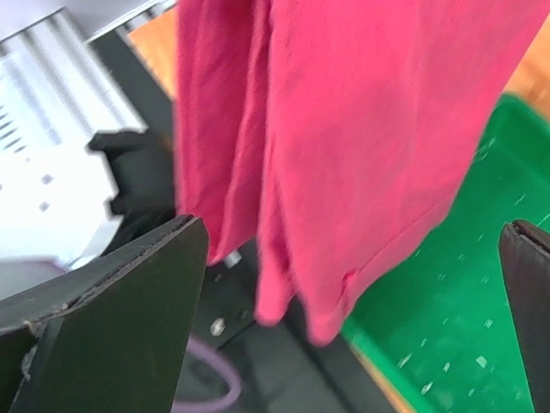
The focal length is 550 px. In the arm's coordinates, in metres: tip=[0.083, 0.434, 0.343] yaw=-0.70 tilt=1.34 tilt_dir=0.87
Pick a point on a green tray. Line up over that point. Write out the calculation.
Green tray: at (430, 327)
Spot straight below the gripper: (358, 371)
Offset right in the picture ≈ 0.060 m
Offset up in the picture ≈ 0.035 m
Picture right, in the arm's axes = (cos(yaw), sin(yaw)) = (cos(-0.70), sin(-0.70)) = (0.765, -0.644)
Picture up, in the arm's axes = (-sin(yaw), cos(yaw)) = (0.644, 0.765)
Move = offset right × picture right + offset up × picture up = 0.060 × (0.765, -0.644) + 0.035 × (0.644, 0.765) = (0.068, -0.012) m
Target = tip + move = (0.083, 0.434) + (0.068, -0.012) = (0.151, 0.422) m
Length of the move = √(0.068² + (-0.012)²) = 0.069 m
Already lined up (within 0.02 m)? 0.069 ≥ 0.02, so no
